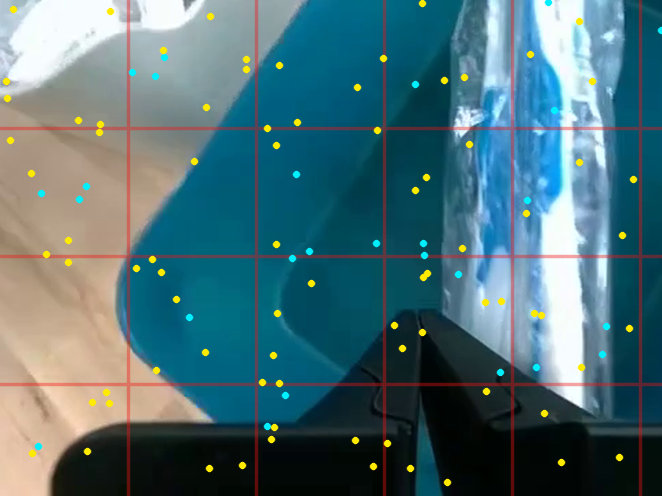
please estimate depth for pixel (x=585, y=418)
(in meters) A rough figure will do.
about 0.06 m
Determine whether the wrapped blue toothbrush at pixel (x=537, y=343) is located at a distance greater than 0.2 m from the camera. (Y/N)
N
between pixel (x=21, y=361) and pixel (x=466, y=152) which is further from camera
pixel (x=21, y=361)
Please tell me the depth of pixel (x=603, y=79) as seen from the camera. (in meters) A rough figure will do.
about 0.11 m
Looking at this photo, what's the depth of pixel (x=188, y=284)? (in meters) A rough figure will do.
about 0.12 m
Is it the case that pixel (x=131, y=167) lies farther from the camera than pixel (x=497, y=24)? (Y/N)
Y
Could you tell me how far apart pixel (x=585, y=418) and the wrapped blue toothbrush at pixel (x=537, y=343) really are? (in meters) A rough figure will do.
about 0.05 m
